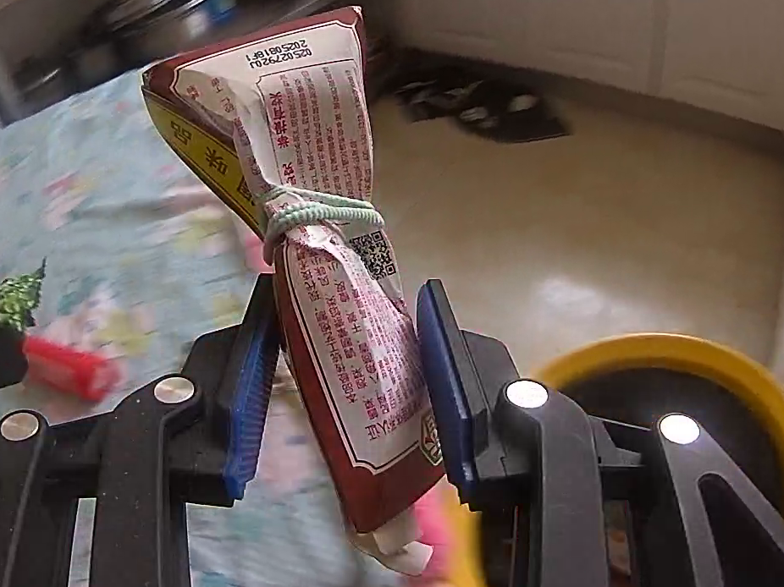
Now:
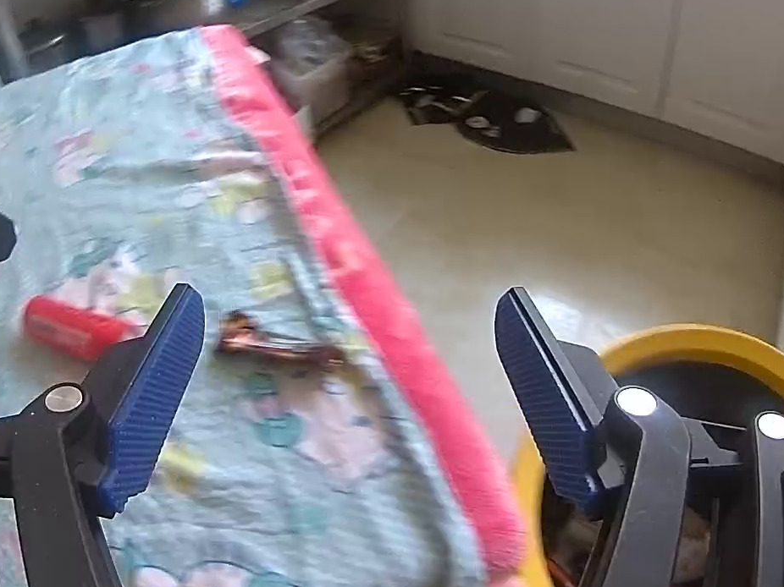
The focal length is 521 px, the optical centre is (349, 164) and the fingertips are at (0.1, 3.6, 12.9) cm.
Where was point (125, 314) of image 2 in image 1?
[103, 348]
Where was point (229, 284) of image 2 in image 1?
[188, 317]
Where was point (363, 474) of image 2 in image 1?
[296, 489]
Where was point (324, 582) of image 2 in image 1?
[258, 583]
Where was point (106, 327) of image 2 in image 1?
[84, 362]
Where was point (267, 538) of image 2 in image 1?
[215, 543]
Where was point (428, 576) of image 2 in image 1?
[347, 581]
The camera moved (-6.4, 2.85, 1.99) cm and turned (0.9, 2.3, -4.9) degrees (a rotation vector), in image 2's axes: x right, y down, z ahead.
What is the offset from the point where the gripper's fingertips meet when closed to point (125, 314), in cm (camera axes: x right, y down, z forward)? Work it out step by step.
Same point in image 1: (103, 348)
Lens distortion: too large to triangulate
Depth: about 33.4 cm
Right of the camera: about -15.9 cm
Down from the camera: about 10.6 cm
From the fingertips = (right, down, depth) - fingertips = (-15.9, 10.6, 33.4) - (0.1, 3.6, 12.9) = (-16.0, 7.0, 20.5) cm
Between the fingers? no
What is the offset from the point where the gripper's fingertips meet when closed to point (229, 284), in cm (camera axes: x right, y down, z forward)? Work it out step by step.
Same point in image 1: (188, 317)
Lens distortion: too large to triangulate
Depth: about 35.3 cm
Right of the camera: about -8.4 cm
Down from the camera: about 8.4 cm
From the fingertips = (right, down, depth) - fingertips = (-8.4, 8.4, 35.3) - (0.1, 3.6, 12.9) = (-8.5, 4.8, 22.4) cm
Between the fingers? no
